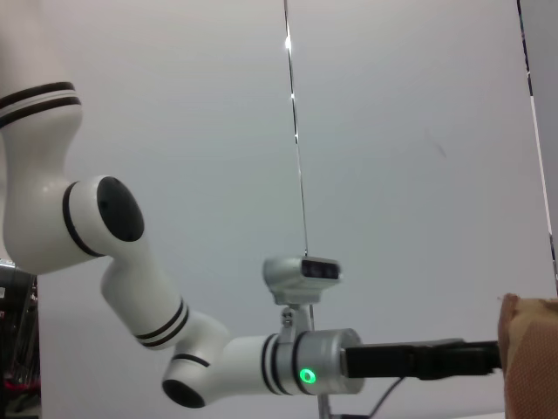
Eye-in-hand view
The spot at pixel [90, 322] sits 0.795 meters from the camera.
The spot at pixel [387, 22] sits 0.891 meters from the camera.
The spot at pixel [71, 172] sits 0.822 meters from the camera.
The spot at pixel [95, 166] sits 0.826 meters from the camera.
The spot at pixel [502, 85] sits 0.895 meters from the camera.
